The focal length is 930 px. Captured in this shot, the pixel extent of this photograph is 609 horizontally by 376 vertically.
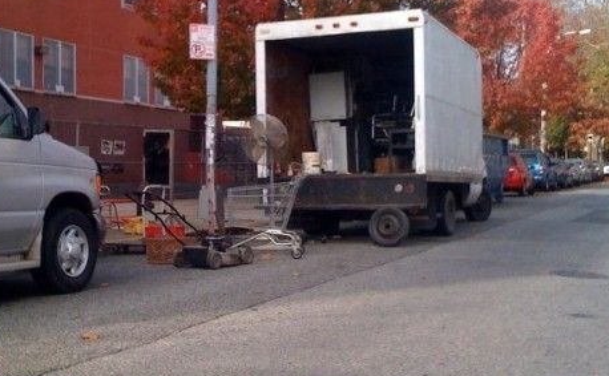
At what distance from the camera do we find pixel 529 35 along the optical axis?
38.9 metres

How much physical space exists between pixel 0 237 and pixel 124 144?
11736 mm

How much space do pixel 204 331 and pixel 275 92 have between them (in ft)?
26.9

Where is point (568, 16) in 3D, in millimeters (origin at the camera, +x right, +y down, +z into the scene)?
(14643, -9524, 51999)

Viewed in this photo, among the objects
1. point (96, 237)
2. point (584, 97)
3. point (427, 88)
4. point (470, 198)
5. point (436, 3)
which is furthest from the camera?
point (584, 97)

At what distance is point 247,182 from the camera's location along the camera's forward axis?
1687 centimetres

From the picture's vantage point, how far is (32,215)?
8857mm

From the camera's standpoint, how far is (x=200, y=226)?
47.8 feet

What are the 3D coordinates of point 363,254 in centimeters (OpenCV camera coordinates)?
(86, 96, 1358)

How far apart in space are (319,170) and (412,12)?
9.79 ft

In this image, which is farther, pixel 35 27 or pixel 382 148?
pixel 35 27

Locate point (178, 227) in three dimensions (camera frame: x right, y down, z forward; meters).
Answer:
(-1.81, 0.58, 13.39)

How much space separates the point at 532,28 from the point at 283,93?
25.6 meters

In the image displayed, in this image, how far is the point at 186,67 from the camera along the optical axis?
67.3ft

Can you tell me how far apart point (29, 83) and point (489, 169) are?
12836 mm

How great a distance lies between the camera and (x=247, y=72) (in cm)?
2045

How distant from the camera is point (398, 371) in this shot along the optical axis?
655 cm

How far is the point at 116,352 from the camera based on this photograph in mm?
6940

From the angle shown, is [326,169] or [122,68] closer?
[326,169]

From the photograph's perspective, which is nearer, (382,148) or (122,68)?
(382,148)

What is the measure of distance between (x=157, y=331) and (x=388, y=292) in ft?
9.97

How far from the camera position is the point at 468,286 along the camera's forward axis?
34.2 feet

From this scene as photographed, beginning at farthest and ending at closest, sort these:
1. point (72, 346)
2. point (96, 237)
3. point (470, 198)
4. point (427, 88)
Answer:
point (470, 198) > point (427, 88) > point (96, 237) > point (72, 346)
